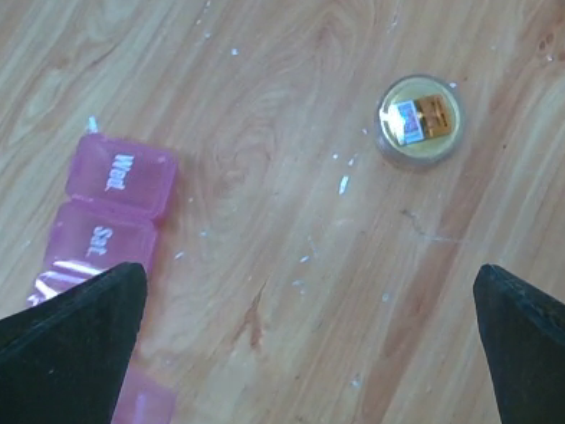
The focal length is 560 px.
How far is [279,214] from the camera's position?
253 mm

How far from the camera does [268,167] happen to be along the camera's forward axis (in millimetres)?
255

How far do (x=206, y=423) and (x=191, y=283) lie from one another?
0.060m

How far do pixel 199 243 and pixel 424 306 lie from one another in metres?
0.105

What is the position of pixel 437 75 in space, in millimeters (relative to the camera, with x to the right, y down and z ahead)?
(74, -65, 259)

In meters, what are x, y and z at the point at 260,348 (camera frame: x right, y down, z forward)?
(-0.009, 0.060, 0.247)

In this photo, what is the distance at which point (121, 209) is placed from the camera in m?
0.229

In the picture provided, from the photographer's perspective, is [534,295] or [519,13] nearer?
[534,295]

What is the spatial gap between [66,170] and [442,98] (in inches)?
6.64

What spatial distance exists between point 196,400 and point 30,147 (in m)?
0.132

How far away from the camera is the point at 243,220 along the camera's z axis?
0.828 ft

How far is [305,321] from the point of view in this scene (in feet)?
0.815

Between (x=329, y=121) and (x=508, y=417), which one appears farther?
(x=329, y=121)

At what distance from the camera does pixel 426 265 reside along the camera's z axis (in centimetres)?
25.1

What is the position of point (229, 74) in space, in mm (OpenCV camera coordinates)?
(-24, -63, 258)

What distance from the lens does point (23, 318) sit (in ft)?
0.357

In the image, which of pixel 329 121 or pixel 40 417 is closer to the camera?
pixel 40 417

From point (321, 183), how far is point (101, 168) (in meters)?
0.093

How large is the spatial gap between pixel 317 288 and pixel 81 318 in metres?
0.143

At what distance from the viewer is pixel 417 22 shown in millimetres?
261

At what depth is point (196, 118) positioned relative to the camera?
25.6 cm
